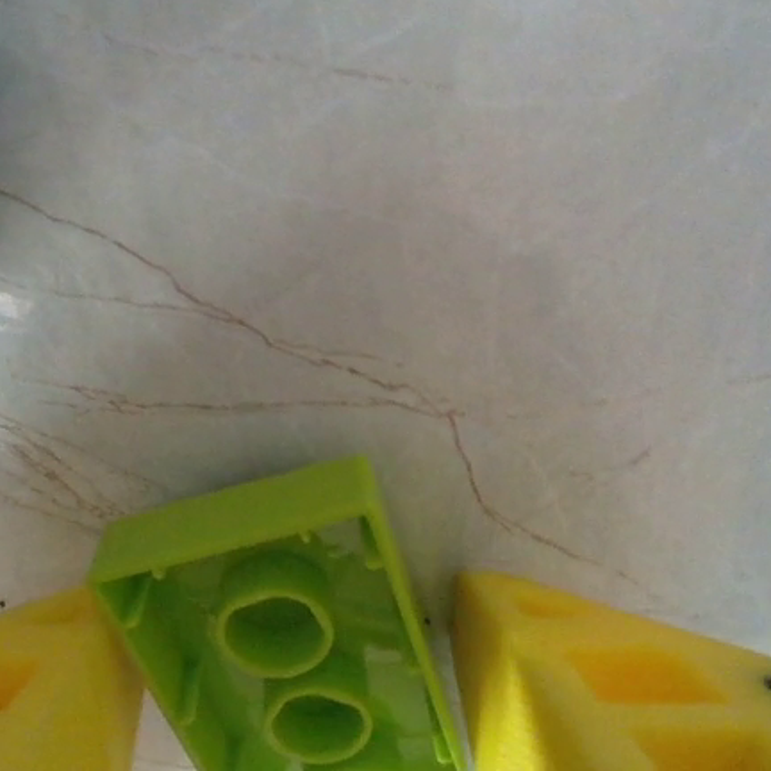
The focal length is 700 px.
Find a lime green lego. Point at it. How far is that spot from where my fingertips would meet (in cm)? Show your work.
Where the fingertips would meet: at (299, 609), depth ≈ 9.3 cm
Lime green lego: at (257, 596), depth ≈ 7.5 cm
Forward = object depth - fingertip depth = 7.5 - 9.3 = -1.8 cm
Right of the fingertips ≈ -0.5 cm
Down from the fingertips ≈ -0.8 cm
Distance = sqrt(forward^2 + right^2 + down^2) = sqrt((-1.8)^2 + (-0.5)^2 + (-0.8)^2) = 2.0 cm
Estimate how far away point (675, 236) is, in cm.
7.1
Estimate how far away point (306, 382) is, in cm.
7.9
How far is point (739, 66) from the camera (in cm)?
6.4
